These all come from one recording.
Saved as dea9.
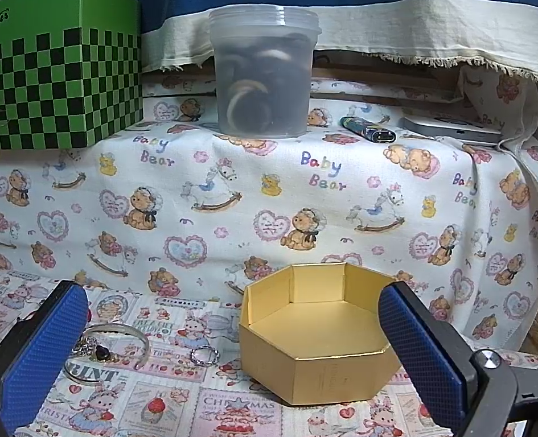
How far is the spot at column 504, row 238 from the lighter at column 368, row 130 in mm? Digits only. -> 170
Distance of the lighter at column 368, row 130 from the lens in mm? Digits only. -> 274
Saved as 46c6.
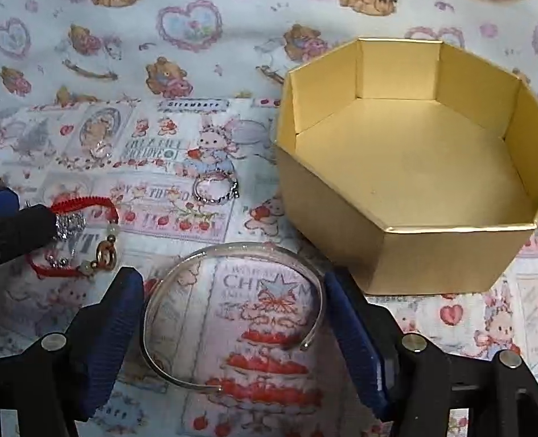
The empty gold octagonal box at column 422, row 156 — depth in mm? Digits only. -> 155
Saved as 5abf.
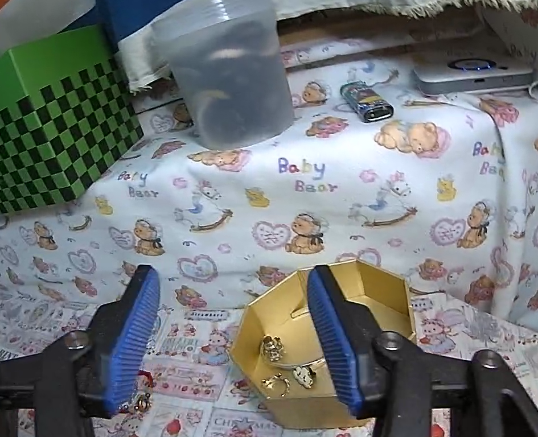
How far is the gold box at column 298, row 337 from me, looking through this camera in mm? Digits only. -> 259
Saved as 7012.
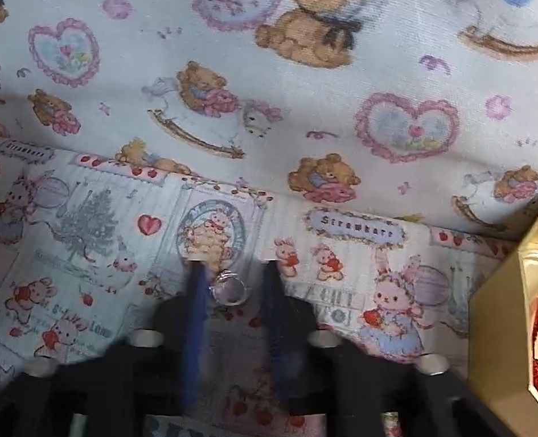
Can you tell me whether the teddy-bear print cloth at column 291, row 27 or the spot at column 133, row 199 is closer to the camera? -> teddy-bear print cloth at column 291, row 27
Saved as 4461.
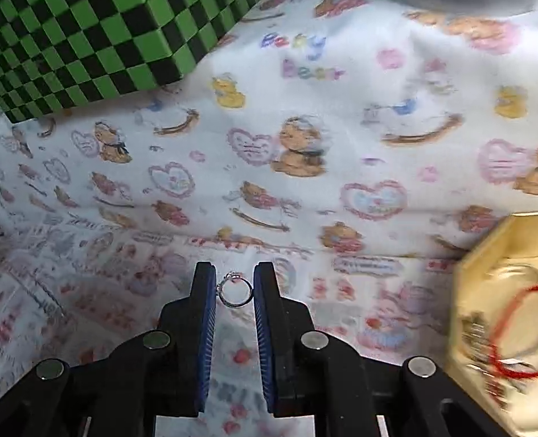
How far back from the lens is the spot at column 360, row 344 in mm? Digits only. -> 179
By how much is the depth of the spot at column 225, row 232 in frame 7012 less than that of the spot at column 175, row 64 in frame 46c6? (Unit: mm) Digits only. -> 41
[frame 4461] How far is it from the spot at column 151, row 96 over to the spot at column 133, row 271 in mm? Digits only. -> 146
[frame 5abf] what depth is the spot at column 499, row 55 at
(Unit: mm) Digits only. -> 225
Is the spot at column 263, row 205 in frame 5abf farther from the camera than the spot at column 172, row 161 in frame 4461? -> Yes
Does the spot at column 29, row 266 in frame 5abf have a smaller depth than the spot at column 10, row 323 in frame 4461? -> No
